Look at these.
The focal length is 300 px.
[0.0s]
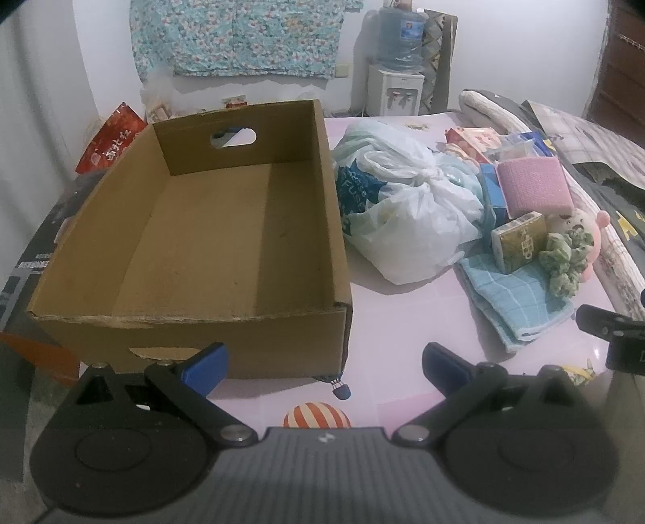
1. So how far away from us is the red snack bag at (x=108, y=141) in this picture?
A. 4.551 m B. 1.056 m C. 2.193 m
B. 1.056 m
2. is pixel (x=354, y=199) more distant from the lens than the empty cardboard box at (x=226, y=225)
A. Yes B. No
B. No
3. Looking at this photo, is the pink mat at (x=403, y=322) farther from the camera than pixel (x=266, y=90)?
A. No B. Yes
A. No
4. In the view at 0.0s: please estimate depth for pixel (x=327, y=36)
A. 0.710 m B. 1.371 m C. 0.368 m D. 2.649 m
B. 1.371 m
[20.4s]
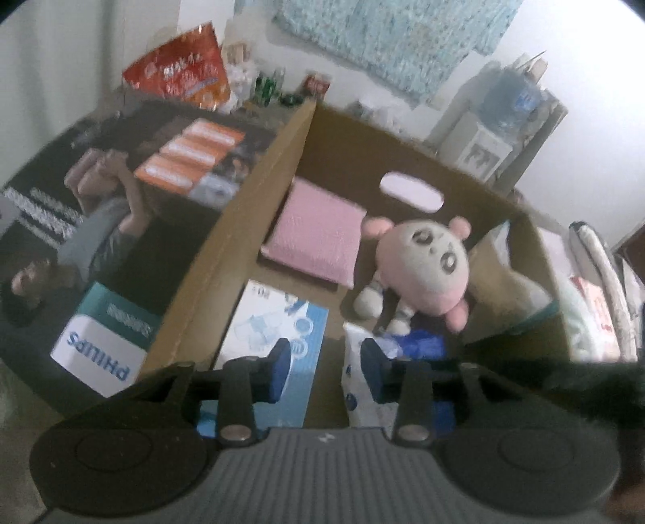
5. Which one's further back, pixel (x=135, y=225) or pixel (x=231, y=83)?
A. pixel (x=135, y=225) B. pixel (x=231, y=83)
B. pixel (x=231, y=83)
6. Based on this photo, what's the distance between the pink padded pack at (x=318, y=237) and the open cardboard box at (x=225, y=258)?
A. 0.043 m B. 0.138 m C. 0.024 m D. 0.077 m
B. 0.138 m
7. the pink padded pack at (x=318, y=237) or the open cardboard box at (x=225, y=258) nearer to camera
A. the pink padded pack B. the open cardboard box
B. the open cardboard box
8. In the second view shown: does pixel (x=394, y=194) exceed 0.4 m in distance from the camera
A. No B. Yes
A. No
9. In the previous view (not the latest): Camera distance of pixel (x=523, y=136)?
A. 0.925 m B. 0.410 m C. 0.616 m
B. 0.410 m
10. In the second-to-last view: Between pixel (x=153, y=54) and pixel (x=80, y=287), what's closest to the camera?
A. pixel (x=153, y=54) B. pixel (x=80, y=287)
B. pixel (x=80, y=287)
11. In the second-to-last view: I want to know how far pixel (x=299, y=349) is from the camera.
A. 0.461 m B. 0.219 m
B. 0.219 m
